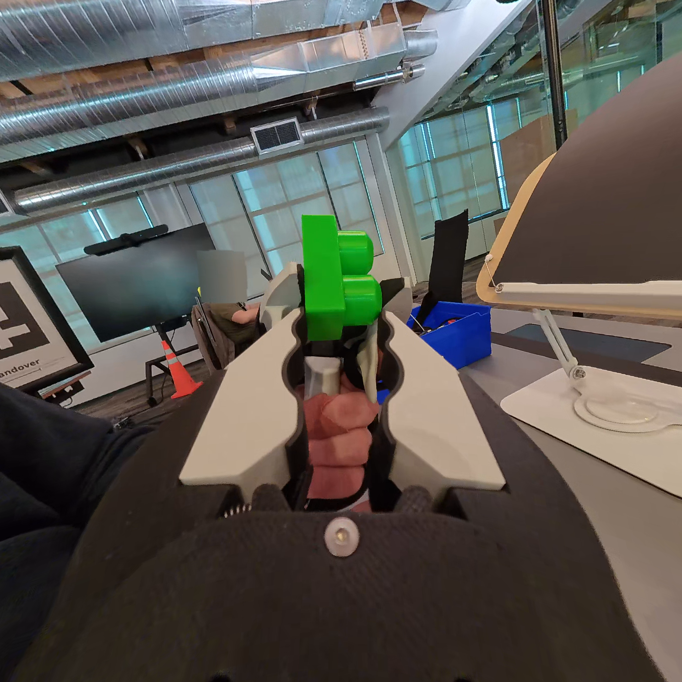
Would you say the dark sleeve near 55,461 sits under 0.4 ft away from the camera? (yes/no)
=> No
How much distance separates the camera from the white stand near 590,417? Use feet. Just the number.
=> 1.1
If I'm looking through this camera, how far away is the blue bin near 457,332? Use feet. Just the number.
=> 1.8
Range to the spot at 631,52? Use feet. Just the number.
=> 11.6
